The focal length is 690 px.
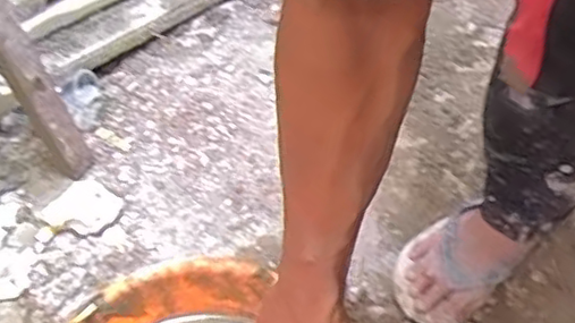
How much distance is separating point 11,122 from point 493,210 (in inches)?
26.17

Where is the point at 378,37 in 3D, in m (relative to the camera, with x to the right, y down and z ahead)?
(0.051, -0.070, 0.391)

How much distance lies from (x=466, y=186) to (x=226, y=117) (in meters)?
0.347

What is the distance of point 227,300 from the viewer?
667mm

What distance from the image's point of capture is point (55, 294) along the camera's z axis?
32.75 inches

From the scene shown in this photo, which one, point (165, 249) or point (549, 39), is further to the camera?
point (165, 249)

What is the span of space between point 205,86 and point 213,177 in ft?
0.559

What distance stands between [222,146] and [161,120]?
10.5cm

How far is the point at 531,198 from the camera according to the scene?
0.797 metres

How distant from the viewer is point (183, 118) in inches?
39.89

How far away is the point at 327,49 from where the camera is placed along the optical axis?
15.17 inches

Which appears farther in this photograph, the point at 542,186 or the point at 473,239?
the point at 473,239

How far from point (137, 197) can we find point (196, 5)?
36.1 centimetres

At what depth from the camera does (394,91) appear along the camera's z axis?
0.415m

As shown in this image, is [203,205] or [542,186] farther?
[203,205]

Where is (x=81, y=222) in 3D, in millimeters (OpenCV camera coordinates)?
(-263, 78, 864)

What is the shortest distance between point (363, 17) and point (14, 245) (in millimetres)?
643

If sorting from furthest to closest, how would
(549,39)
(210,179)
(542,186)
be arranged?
(210,179), (542,186), (549,39)

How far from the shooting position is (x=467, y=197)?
0.963 meters

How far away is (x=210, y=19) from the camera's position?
112.2cm

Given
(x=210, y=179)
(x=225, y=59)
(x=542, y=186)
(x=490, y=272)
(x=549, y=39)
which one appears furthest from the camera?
(x=225, y=59)

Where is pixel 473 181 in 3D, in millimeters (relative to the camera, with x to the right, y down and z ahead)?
(252, 26, 985)

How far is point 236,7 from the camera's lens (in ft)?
3.770
